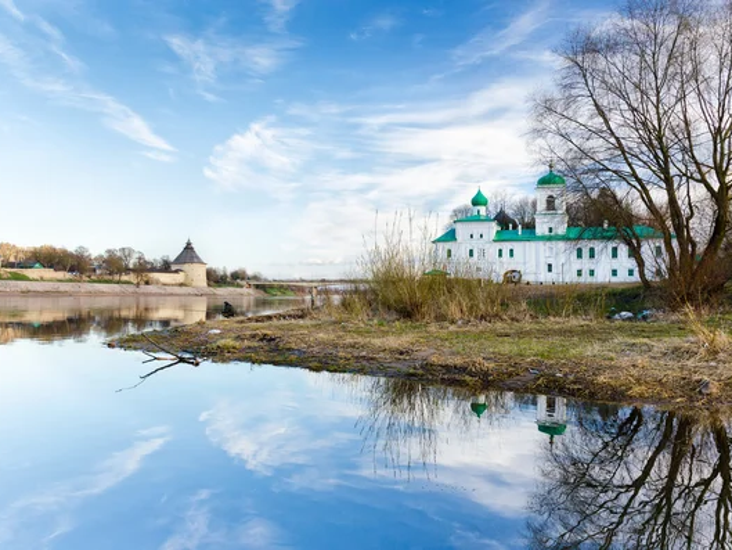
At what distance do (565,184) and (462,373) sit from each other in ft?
49.1

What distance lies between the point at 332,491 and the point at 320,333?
8400 millimetres

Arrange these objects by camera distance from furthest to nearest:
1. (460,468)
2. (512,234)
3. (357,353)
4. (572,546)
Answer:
(512,234)
(357,353)
(460,468)
(572,546)

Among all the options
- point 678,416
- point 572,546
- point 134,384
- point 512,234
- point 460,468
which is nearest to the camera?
point 572,546

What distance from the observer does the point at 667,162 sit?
18.0 m

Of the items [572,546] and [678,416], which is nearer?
[572,546]

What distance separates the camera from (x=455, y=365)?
311 inches

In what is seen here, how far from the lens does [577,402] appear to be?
6.11 m

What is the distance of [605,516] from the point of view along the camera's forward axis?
3245 millimetres

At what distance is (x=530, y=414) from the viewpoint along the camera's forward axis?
5.63 meters

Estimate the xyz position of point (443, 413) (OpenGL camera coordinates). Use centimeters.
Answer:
(78, -138, -572)

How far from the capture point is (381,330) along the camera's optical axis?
1249 centimetres

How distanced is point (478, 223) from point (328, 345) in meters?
56.3

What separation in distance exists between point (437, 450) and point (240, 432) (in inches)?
69.6

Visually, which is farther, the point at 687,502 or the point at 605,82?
the point at 605,82

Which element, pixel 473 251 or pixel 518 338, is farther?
pixel 473 251

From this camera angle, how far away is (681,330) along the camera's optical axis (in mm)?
11052

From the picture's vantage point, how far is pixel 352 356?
9.13 metres

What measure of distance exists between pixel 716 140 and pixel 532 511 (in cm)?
1789

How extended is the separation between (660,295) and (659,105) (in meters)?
6.02

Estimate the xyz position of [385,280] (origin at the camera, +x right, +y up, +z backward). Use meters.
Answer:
(0.51, -0.15, -14.88)

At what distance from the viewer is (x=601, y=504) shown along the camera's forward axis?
11.2 feet

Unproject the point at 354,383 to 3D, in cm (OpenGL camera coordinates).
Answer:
(-14, -144, -764)
